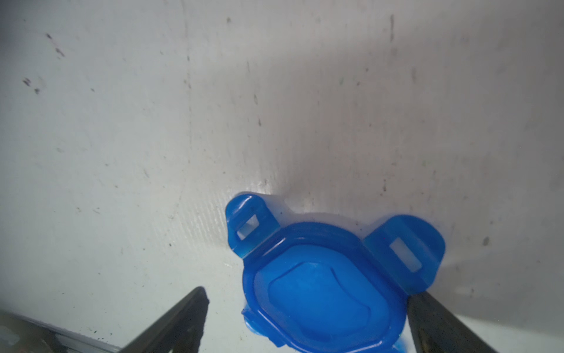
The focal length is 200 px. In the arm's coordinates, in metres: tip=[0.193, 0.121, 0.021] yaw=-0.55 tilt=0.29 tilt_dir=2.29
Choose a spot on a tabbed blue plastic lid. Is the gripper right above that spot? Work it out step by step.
Tabbed blue plastic lid: pixel (320, 284)
Where the gripper would land: (299, 295)
Offset right in the image ~ 0.010 m
Offset up in the image ~ 0.008 m
Image right, in the arm's axes = (cos(yaw), sin(yaw)) = (cos(-0.55), sin(-0.55)) = (0.853, -0.523)
Image up, in the arm's axes = (-sin(yaw), cos(yaw)) = (0.523, 0.853)
Move = offset right * image right + offset up * image up = 0.010 * (0.853, -0.523) + 0.008 * (0.523, 0.853) = (0.013, 0.002) m
Goal = tip + move = (0.193, 0.121) + (0.013, 0.002) = (0.206, 0.123) m
Distance to move = sqrt(0.013**2 + 0.002**2) = 0.013 m
Lined up (within 0.02 m)? 0.013 < 0.02, so yes
